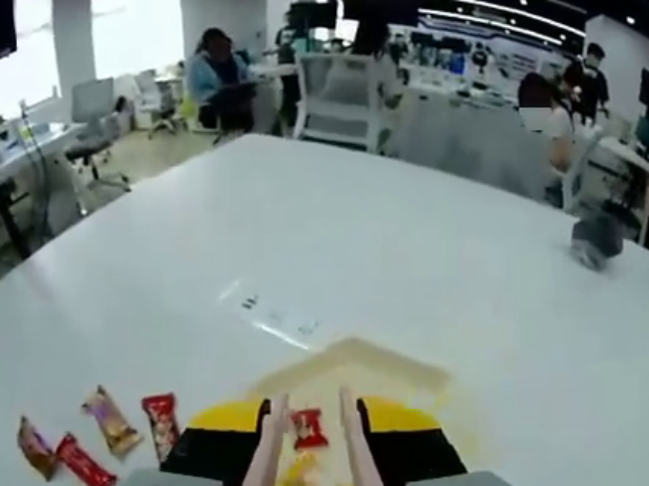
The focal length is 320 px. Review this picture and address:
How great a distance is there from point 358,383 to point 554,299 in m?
0.35

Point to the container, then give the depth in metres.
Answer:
(376, 367), 0.313 metres

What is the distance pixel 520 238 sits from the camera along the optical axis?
545mm

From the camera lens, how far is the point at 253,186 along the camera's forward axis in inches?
26.70

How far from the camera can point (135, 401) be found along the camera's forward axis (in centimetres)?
27.0

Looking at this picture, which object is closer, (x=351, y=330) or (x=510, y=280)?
(x=351, y=330)

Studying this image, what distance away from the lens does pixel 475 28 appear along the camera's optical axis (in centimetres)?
431.4

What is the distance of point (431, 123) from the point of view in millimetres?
848

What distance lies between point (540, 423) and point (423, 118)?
819 millimetres

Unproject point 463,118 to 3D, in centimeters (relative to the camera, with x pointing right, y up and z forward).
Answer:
(40.2, 36.0, 81.8)

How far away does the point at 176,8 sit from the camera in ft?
12.38

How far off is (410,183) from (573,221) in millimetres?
440

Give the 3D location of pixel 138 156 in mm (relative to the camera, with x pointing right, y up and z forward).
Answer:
(-2050, 976, 3051)

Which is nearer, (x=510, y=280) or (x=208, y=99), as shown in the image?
(x=510, y=280)

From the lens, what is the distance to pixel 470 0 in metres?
4.11

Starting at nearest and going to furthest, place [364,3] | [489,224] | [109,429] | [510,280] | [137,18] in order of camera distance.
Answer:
1. [109,429]
2. [510,280]
3. [489,224]
4. [364,3]
5. [137,18]

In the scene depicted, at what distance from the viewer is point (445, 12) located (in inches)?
183.62

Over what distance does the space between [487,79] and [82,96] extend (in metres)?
5.79
